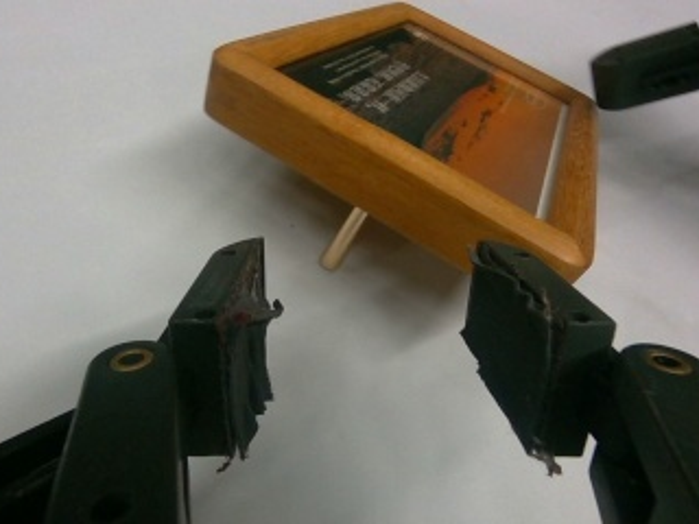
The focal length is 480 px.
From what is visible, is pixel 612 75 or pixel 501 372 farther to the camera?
pixel 612 75

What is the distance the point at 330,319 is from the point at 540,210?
7.6 cm

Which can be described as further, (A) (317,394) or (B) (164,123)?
(B) (164,123)

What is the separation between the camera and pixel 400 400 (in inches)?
6.06

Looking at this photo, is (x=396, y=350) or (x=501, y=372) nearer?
(x=501, y=372)

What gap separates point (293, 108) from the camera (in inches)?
5.14

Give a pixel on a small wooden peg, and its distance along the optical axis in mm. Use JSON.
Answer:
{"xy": [344, 236], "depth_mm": 170}

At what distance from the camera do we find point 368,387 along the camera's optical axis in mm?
154

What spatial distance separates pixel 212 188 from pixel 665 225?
216 millimetres

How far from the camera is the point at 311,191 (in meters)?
0.20

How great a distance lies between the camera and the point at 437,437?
15.0 cm

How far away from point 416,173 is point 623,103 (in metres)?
0.14

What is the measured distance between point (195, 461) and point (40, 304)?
6.9 centimetres

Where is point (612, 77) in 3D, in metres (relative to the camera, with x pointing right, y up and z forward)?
(0.112, 0.079, 0.207)

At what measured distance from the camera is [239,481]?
129mm

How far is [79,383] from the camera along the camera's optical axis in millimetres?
132

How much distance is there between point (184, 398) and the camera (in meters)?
0.07

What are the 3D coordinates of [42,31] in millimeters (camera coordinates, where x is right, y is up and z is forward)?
(-142, 106, 210)
